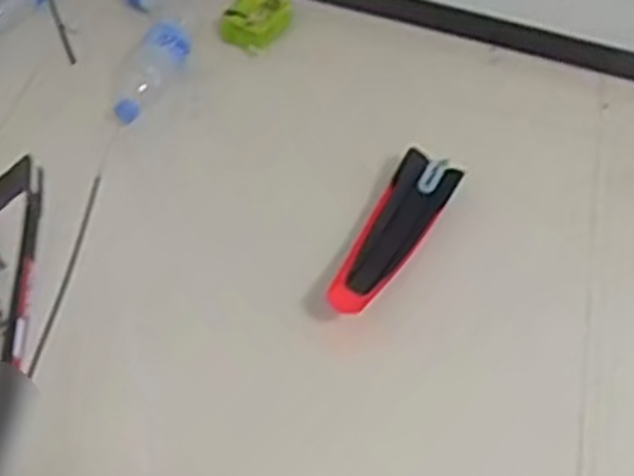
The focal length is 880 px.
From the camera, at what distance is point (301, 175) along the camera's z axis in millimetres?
1124

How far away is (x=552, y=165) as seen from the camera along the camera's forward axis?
115.5 cm

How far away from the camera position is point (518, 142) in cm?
115.2

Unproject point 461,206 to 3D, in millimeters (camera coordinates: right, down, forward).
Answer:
(179, -39, 1094)

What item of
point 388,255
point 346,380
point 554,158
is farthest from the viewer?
point 554,158

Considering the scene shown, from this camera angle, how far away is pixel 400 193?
1117 millimetres

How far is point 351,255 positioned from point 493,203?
20.3 centimetres

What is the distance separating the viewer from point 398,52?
1.202 m

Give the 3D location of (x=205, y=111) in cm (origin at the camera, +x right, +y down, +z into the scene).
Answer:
(-14.8, -16.7, 115.4)

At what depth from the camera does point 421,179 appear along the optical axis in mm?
1123

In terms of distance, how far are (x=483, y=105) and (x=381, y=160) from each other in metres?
0.176

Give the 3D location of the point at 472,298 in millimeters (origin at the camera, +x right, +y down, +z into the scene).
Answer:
(181, 71, 1023)

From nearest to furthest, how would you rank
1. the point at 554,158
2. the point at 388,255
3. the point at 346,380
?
the point at 346,380
the point at 388,255
the point at 554,158

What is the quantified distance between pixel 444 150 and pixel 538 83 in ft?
0.637

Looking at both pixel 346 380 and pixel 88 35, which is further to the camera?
pixel 88 35

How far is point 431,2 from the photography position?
126.2 centimetres

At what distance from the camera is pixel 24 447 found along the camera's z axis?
96.8 cm

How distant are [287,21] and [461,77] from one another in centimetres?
25.7

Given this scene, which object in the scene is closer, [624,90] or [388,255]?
[388,255]

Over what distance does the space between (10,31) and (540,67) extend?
28.89 inches

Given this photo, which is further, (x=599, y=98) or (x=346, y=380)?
(x=599, y=98)

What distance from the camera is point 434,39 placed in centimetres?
124.2

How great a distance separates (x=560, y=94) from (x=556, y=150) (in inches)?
3.45
